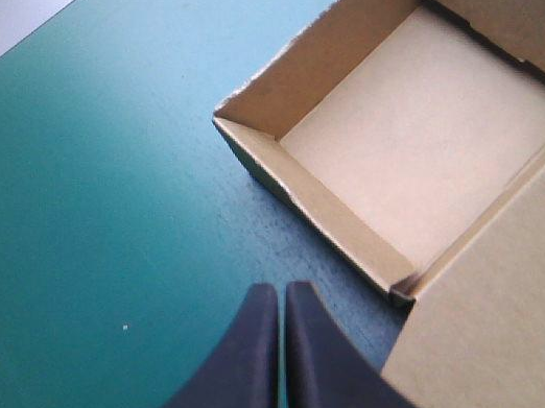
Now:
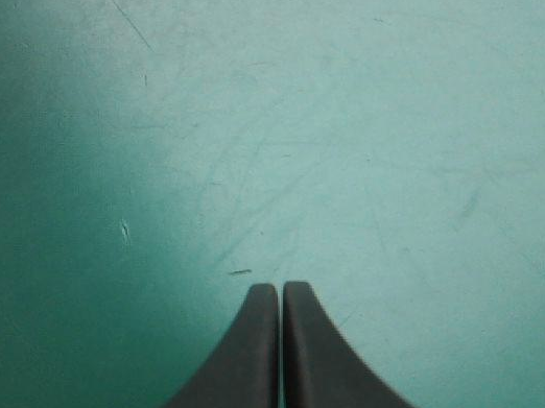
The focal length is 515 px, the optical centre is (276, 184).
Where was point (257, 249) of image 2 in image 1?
out of view
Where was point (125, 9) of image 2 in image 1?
hidden
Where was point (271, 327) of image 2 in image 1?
on the gripper
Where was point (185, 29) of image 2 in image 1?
hidden
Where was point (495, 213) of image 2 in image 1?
out of view
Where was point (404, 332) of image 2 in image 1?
out of view
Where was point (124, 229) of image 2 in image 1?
out of view
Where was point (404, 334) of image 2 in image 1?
out of view
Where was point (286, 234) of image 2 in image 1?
out of view
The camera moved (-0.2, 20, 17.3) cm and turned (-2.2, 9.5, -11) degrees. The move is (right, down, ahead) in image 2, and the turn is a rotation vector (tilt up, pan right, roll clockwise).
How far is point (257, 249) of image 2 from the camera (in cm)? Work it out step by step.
Match in image 1: out of view, so can't triangulate
Depth by eye ~ 20.8 cm
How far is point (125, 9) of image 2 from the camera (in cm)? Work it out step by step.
Match in image 1: hidden, so can't triangulate
Depth by eye ~ 24.1 cm
